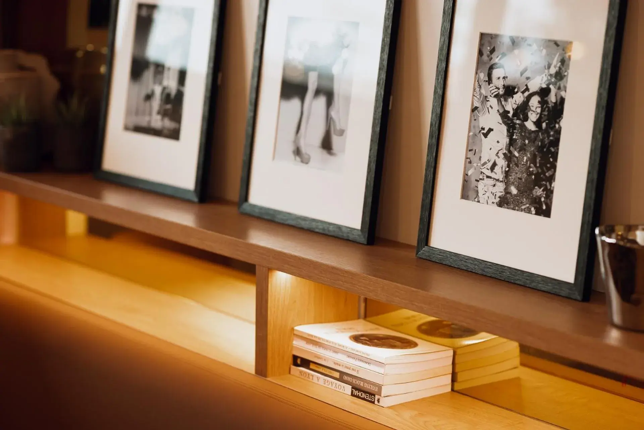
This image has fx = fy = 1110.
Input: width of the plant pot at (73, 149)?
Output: Around 7 centimetres.
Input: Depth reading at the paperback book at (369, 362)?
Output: Around 133 centimetres.
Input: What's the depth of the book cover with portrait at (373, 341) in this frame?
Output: Around 138 centimetres.
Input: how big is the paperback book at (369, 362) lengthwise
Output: Around 19 centimetres.
